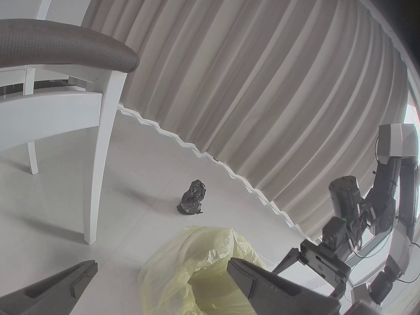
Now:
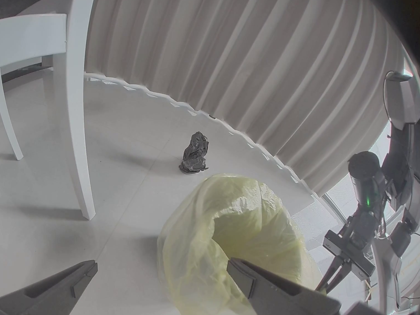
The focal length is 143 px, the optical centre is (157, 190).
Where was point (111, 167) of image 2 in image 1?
[115, 199]
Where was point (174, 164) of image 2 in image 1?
[172, 204]
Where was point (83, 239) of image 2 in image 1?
[81, 260]
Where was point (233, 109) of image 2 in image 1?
[236, 153]
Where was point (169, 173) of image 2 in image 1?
[167, 212]
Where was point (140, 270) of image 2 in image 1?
[127, 297]
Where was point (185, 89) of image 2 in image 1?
[193, 131]
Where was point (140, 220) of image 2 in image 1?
[134, 252]
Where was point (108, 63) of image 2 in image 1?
[128, 96]
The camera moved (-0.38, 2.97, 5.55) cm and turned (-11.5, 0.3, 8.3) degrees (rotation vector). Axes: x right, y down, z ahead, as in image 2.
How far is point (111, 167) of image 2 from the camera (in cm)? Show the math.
In image 1: (115, 199)
Lens distortion: small
Corrected for the turn = (115, 199) rotated by (11.5, -0.3, -8.3) degrees = (114, 176)
Shift in y = 176 - 167 = 9 px, too small to triangulate
Depth ≈ 47.6 cm
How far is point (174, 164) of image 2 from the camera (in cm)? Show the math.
In image 1: (172, 204)
Lens distortion: small
Corrected for the turn = (172, 204) rotated by (11.5, -0.3, -8.3) degrees = (171, 173)
Shift in y = 173 - 164 = 9 px, too small to triangulate
Depth ≈ 56.6 cm
